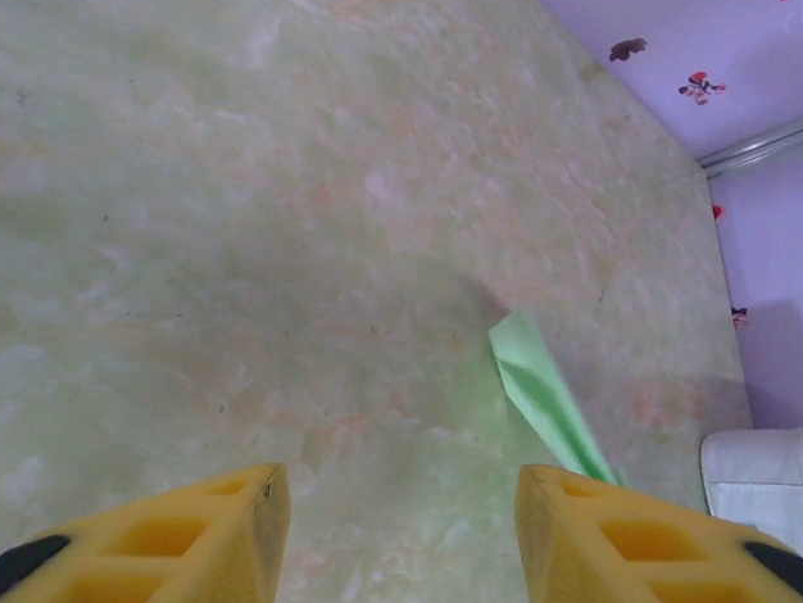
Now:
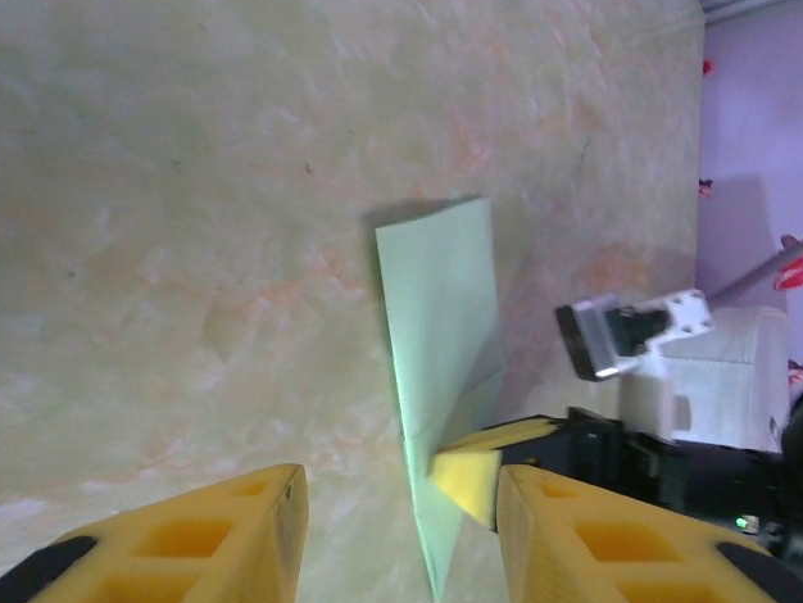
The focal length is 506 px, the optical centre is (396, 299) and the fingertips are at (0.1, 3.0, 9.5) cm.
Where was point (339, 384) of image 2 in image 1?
[402, 496]
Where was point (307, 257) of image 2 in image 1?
[374, 394]
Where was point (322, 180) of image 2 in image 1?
[383, 337]
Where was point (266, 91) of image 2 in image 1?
[343, 280]
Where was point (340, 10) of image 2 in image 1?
[392, 221]
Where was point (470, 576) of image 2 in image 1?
out of view
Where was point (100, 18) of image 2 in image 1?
[246, 249]
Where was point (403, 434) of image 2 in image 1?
[458, 546]
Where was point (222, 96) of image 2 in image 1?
[315, 287]
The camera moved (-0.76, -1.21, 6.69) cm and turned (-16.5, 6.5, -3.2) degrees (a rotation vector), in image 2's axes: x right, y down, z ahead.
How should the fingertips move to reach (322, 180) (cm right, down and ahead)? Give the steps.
Match in image 1: (383, 337)
Lens distortion: small
Without the rotation = (383, 337) rotated by (16.5, -6.5, 3.2) degrees = (326, 187)
Shift in y = 187 - 180 = 7 px, too small to triangulate
Depth ~ 20.6 cm
Right of the camera = (x - centre x) * depth / focal length = (322 - 396) * 20.6 / 506 = -3.0 cm
Down from the camera = (y - centre y) * depth / focal length = (180 - 299) * 20.6 / 506 = -4.8 cm
From the fingertips = (right, down, depth) - fingertips = (-3.0, -4.8, 20.6) - (0.1, 3.0, 9.5) = (-3.1, -7.8, 11.1) cm
Would closing now pinch that exact spot? no
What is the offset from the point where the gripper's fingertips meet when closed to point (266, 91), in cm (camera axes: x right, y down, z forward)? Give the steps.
Match in image 1: (343, 280)
Lens distortion: small
Without the rotation = (343, 280) rotated by (16.5, -6.5, 3.2) degrees = (284, 121)
Shift in y = 121 - 91 = 30 px
Pixels from centre = 121 - 299 = -178 px
Depth = (focal length * move down - pixels from centre * move ahead) / shift = (506 * (-1.21) - (-178) * 6.69) / 30 = (-612.26 - (-1190.82)) / 30 = 578.56 / 30 = 19.3 cm
Right of the camera = (x - centre x) * depth / focal length = (266 - 396) * 19.3 / 506 = -5.0 cm
Down from the camera = (y - centre y) * depth / focal length = (91 - 299) * 19.3 / 506 = -7.9 cm
From the fingertips = (right, down, depth) - fingertips = (-5.0, -7.9, 19.3) - (0.1, 3.0, 9.5) = (-5.1, -10.9, 9.8) cm
Would closing now pinch that exact spot? no
